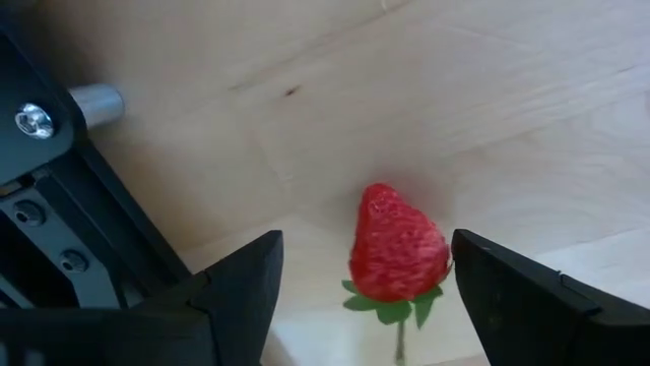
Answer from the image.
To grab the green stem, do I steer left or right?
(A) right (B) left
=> (A) right
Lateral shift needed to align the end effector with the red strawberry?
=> right: 1.0cm
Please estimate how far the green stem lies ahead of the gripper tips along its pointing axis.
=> 1.2cm
